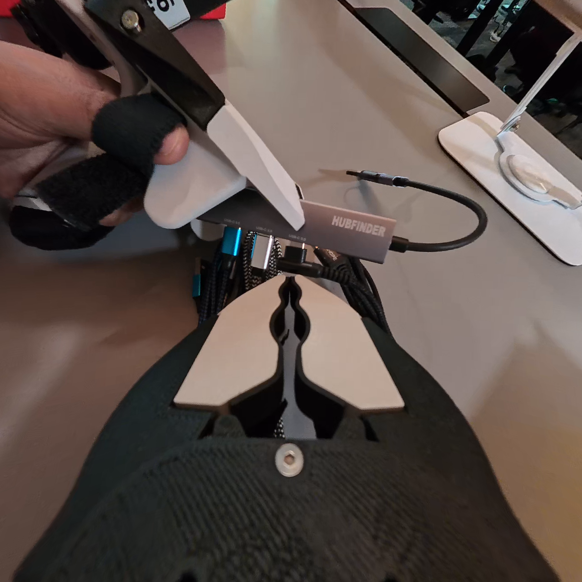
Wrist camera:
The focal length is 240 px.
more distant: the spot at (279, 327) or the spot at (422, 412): the spot at (279, 327)
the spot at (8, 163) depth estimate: 113 mm
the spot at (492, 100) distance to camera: 404 mm
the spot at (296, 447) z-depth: 53 mm
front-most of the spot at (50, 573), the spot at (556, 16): the spot at (50, 573)
